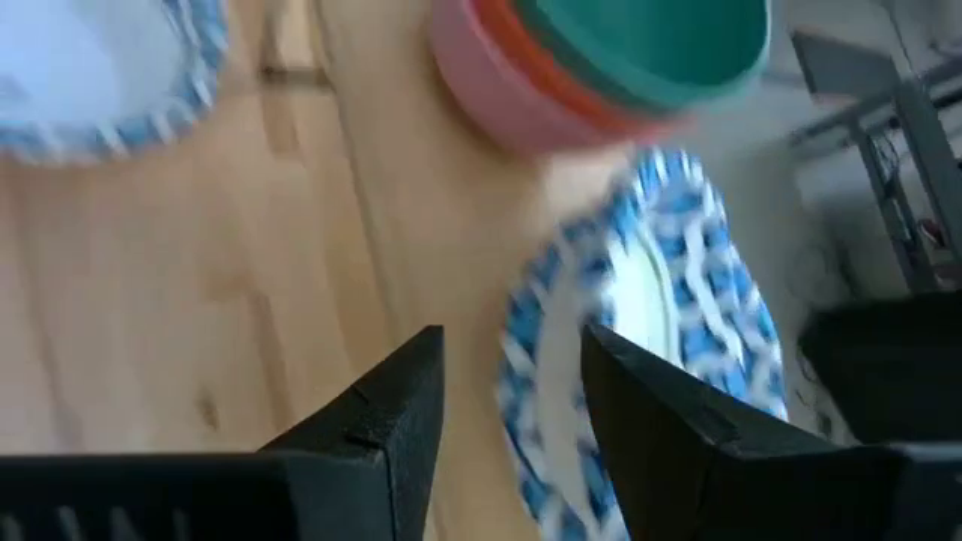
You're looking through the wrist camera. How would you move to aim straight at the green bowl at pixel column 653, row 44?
Right 7.8 cm / up 7.5 cm
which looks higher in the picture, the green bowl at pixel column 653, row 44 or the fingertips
The green bowl at pixel column 653, row 44
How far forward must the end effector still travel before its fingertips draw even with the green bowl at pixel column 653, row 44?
Approximately 17.6 cm
